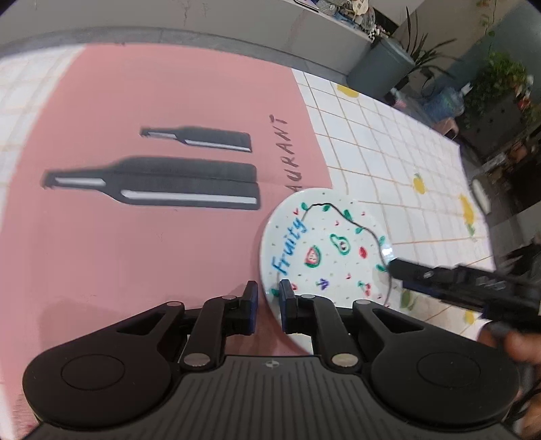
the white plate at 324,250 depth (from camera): 0.204 m
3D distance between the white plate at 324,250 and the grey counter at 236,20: 1.258 m
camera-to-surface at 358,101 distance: 0.363 m
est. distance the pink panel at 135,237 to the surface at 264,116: 0.177 m
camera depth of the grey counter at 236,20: 0.915 m
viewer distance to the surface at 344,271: 0.205 m
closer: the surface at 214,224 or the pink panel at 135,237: the pink panel at 135,237
